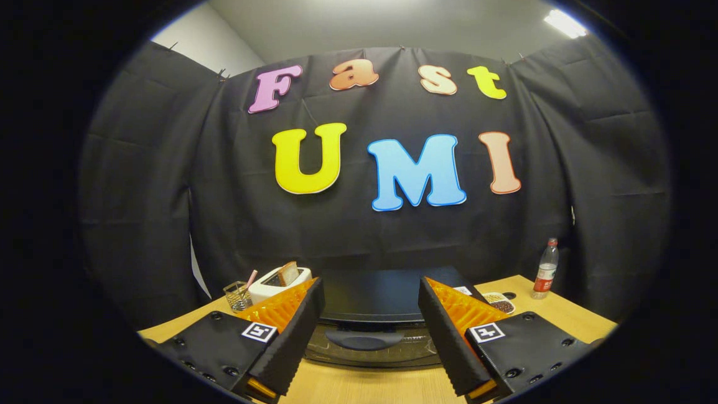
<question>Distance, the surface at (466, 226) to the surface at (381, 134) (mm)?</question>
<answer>548 mm</answer>
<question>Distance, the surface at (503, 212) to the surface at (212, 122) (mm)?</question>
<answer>1617 mm</answer>
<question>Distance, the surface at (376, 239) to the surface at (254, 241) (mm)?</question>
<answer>517 mm</answer>
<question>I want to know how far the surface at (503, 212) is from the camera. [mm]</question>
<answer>705 mm</answer>
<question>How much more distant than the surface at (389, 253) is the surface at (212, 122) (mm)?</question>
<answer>158 mm</answer>
